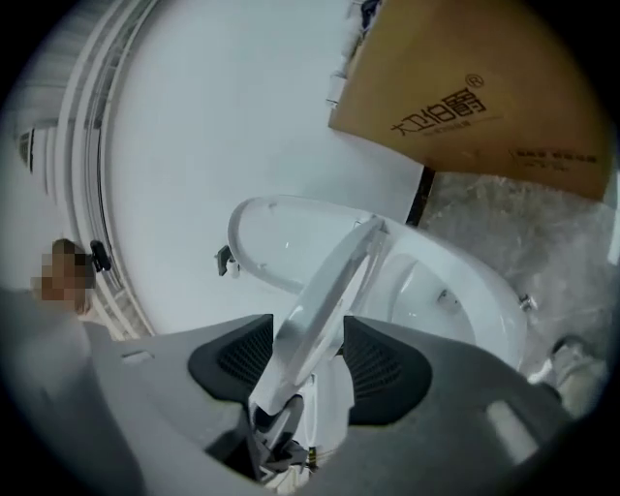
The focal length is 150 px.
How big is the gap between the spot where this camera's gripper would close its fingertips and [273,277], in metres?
0.533

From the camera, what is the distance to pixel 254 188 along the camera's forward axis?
683 millimetres

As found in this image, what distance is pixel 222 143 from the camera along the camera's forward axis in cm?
59.0

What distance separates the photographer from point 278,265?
1.983ft

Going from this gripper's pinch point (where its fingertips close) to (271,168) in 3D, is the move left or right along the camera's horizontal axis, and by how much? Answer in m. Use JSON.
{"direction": "left", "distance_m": 0.170}

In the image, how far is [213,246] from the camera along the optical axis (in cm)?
81.0

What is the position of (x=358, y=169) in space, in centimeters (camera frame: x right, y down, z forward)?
(24.2, -36.9, 63.6)

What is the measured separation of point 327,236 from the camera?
535 millimetres

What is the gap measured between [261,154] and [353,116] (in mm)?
440

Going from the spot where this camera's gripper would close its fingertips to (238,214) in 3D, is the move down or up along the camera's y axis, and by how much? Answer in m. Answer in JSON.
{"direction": "up", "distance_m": 0.177}

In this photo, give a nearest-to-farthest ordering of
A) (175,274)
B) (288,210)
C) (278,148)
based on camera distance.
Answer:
(288,210) < (278,148) < (175,274)

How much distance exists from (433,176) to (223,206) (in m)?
1.105

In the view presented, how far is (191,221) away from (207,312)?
2.601 feet

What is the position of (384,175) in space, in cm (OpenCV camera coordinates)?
(37.0, -34.4, 63.3)

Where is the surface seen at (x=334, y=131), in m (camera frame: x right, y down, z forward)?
(0.122, -0.533, 0.575)

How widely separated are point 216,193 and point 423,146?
3.219ft

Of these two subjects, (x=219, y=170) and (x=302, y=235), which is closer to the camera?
(x=302, y=235)

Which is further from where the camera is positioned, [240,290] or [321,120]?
[240,290]

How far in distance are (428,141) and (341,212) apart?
1.367ft

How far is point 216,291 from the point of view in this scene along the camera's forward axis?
0.947 metres

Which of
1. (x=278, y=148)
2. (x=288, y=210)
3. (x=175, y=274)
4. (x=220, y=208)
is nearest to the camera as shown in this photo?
(x=288, y=210)

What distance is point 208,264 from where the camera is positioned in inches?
33.91

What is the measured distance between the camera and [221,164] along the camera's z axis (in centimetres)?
63.0

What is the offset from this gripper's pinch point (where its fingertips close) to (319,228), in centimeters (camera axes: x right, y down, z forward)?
(4.6, -11.8, 42.4)

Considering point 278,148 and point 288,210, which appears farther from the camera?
point 278,148

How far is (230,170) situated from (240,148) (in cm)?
12.4

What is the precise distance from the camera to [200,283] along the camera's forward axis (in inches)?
36.44
